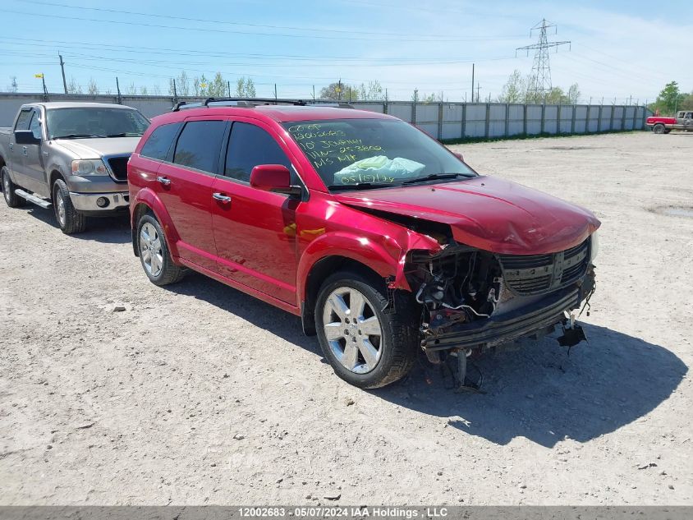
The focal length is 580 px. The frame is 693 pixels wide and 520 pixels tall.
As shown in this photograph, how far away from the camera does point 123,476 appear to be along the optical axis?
3056 millimetres

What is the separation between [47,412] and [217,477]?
1.42 meters

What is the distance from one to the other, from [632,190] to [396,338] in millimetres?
10934

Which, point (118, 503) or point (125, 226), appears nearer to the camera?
point (118, 503)

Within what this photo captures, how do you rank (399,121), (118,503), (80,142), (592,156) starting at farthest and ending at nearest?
(592,156) > (80,142) > (399,121) > (118,503)

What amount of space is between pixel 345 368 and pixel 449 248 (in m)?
1.19

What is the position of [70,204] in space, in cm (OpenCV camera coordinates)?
(-415, -83, 866)

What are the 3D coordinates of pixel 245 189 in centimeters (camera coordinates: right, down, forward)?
(-81, -57, 462)

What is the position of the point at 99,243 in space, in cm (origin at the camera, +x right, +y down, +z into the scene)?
(-360, -24, 841)

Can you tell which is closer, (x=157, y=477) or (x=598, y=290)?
(x=157, y=477)

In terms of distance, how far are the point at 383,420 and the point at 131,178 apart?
4283 mm

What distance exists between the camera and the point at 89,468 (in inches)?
123

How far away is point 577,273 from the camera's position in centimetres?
405

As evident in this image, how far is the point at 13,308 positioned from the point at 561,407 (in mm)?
5014

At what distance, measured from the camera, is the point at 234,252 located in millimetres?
4848

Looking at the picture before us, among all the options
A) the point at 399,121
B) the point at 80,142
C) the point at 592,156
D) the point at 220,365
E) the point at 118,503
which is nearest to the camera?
the point at 118,503

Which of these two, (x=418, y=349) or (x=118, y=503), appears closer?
(x=118, y=503)

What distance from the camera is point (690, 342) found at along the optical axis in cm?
459

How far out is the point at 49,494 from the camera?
292 cm

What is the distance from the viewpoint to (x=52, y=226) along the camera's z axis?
31.6 ft

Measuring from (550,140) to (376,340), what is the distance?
129 feet

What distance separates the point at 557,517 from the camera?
2.70 m

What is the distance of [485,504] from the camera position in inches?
110
